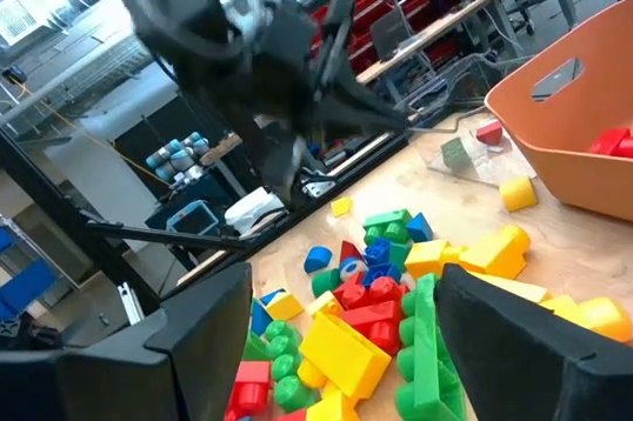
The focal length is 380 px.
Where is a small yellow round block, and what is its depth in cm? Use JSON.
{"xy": [517, 191], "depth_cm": 38.7}
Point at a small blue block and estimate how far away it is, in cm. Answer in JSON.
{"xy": [321, 255], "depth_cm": 54.9}
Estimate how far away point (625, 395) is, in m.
0.049
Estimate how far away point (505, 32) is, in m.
3.250
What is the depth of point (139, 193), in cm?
441.4
